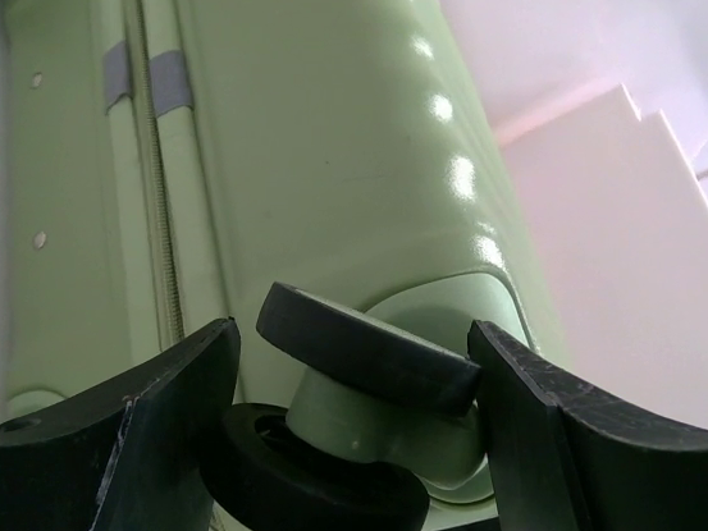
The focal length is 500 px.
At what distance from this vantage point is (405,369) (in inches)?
4.39

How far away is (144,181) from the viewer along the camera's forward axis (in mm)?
257

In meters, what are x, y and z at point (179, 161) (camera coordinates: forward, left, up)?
(0.241, 0.082, 0.049)

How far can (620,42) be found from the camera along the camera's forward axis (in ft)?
2.719

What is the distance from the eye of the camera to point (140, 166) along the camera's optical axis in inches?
10.18

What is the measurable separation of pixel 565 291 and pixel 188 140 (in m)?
0.791

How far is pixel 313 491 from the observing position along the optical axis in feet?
0.327

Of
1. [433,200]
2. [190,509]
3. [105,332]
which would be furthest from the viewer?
[105,332]

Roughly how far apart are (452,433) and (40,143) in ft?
0.963

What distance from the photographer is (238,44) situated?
0.810ft

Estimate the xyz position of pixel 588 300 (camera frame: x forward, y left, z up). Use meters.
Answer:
(0.853, -0.409, -0.061)

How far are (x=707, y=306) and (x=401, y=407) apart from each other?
0.809 metres

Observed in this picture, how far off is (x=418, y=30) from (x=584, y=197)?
77.9 cm

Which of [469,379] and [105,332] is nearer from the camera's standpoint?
[469,379]

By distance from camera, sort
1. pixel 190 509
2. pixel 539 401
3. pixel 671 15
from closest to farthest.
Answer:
pixel 539 401 → pixel 190 509 → pixel 671 15

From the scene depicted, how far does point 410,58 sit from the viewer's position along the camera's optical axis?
21.3 centimetres

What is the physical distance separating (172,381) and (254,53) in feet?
0.616

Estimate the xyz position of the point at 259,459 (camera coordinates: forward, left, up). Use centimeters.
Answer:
(10.5, 2.0, -4.1)

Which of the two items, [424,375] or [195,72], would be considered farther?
[195,72]

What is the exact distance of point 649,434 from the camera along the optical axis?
6.4 cm

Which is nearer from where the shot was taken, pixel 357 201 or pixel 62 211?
pixel 357 201

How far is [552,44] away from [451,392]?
33.52 inches

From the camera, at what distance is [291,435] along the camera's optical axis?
0.120 meters
